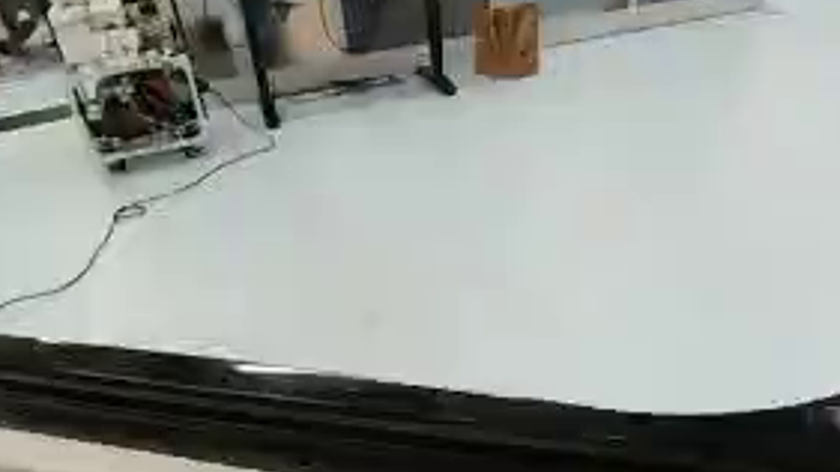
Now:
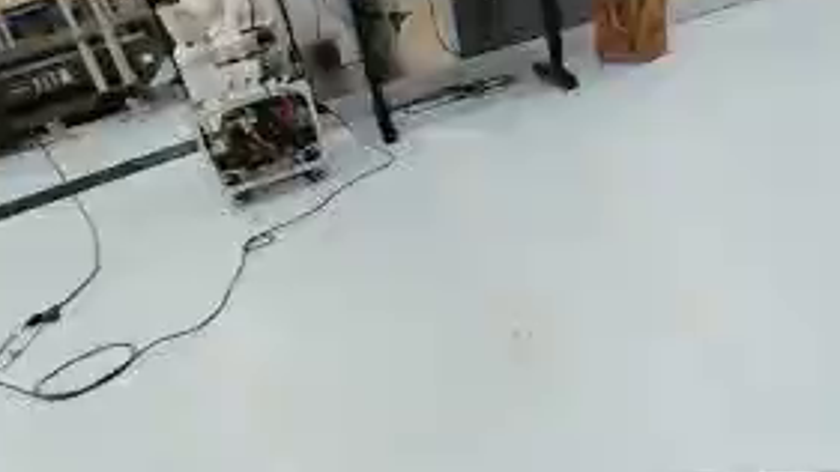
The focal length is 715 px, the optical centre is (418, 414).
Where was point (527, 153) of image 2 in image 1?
[401, 151]
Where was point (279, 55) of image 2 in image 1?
[161, 27]
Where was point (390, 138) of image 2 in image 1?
[272, 124]
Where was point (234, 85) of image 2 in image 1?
[111, 52]
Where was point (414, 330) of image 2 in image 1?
[275, 304]
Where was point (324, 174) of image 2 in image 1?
[203, 152]
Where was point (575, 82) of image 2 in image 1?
[453, 89]
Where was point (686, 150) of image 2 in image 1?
[542, 161]
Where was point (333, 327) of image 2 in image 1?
[196, 297]
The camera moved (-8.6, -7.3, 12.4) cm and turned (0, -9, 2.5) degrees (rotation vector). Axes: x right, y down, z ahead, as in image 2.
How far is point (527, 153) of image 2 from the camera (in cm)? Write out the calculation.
Same point in image 1: (401, 151)
Lens distortion: small
With the camera's turn undone = (401, 151) rotated by (0, 9, -2.5) degrees = (502, 148)
Shift in x = 502 - 527 = -25 px
Pixels from centre = 502 - 418 = 84 px
Depth = (focal length · move right - pixels from centre · move ahead) / shift = (715 · (-8.6) - 84 · 12.4) / (-25) = (-6149 - 1041.6) / (-25) = -7190.6 / (-25) = 287.6 cm
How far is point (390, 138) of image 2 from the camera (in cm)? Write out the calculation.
Same point in image 1: (272, 124)
Lens distortion: small
With the camera's turn undone = (272, 124) rotated by (0, 9, -2.5) degrees = (374, 134)
Shift in x = 374 - 390 = -16 px
Pixels from centre = 374 - 418 = -44 px
Depth = (focal length · move right - pixels from centre · move ahead) / shift = (715 · (-8.6) - (-44) · 12.4) / (-16) = (-6149 - (-545.6)) / (-16) = -5603.4 / (-16) = 350.2 cm
